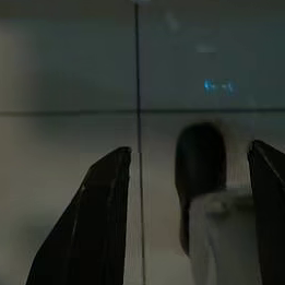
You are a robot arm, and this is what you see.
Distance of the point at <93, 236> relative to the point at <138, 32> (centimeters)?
54.9
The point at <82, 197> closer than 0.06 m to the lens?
No
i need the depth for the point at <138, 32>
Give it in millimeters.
604
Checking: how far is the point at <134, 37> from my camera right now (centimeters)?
60.5
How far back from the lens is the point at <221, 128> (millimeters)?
624
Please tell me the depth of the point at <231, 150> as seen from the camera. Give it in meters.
0.630
